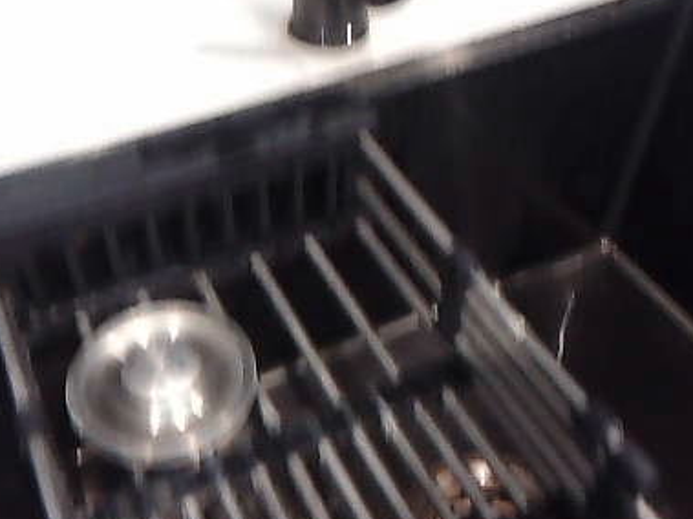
Q1. How much jaw opening does the round steel drain plug at pixel <159, 379> require in centimetres?
A1. 8.7cm or so.

Q2. So how far away from us is the round steel drain plug at pixel <159, 379> in this picture in centimetres?
A2. The depth is 37.5cm.

Q3. Estimate the distance from the camera to the black slatted rack at pixel <403, 391>. Report lengths in centimetres.
A3. Depth: 38.9cm.

